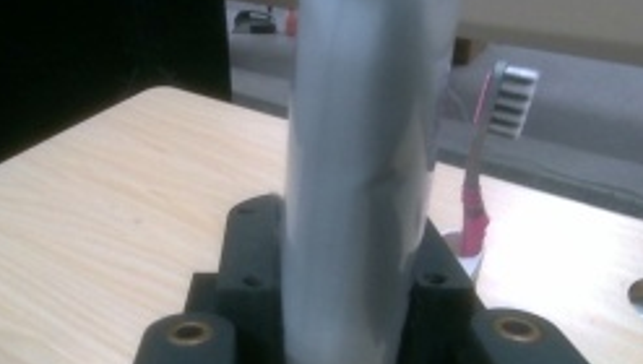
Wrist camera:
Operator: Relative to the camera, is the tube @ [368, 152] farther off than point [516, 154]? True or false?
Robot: False.
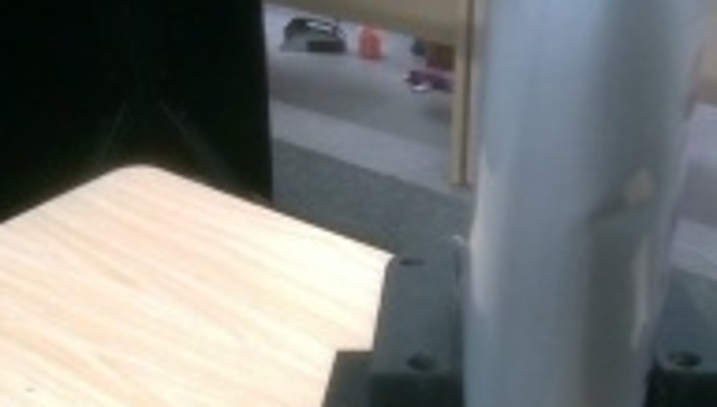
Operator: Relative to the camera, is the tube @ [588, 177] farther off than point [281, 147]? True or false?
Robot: False.
